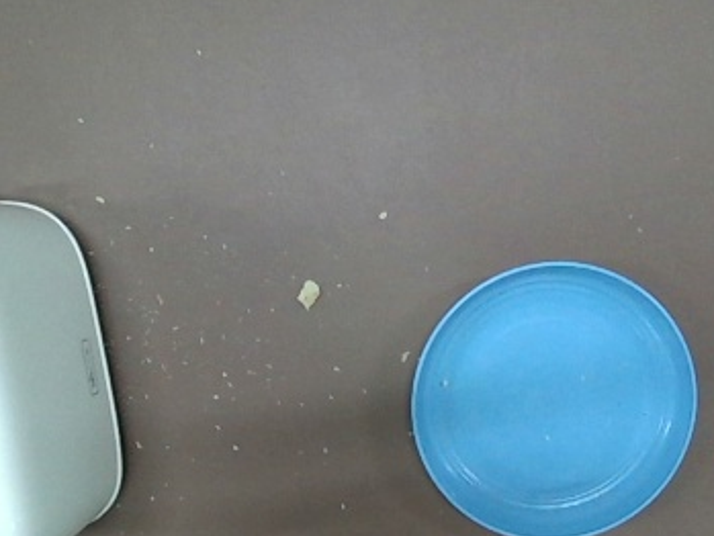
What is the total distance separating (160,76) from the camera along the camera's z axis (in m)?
0.56

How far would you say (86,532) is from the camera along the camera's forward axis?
57.7cm

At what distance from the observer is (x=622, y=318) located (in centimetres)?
54.3

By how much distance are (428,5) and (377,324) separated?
21.9cm

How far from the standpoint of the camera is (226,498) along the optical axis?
572mm

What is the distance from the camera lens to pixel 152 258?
0.57 metres

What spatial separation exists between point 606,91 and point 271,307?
10.86 inches

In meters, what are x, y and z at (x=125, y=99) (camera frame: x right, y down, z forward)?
(-0.157, -0.114, 0.561)

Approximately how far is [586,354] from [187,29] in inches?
13.89

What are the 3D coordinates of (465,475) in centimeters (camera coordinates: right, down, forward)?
(7.8, 14.9, 55.5)

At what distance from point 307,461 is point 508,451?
0.476ft

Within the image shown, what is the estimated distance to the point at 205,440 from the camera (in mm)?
570

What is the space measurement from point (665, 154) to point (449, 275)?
0.562 ft

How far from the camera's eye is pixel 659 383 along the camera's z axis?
543 millimetres

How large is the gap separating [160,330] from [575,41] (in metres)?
0.35

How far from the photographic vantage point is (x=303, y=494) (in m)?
0.57

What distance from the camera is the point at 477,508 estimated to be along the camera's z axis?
54.9 centimetres

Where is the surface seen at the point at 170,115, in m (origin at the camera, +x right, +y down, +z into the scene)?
(-0.126, -0.103, 0.561)
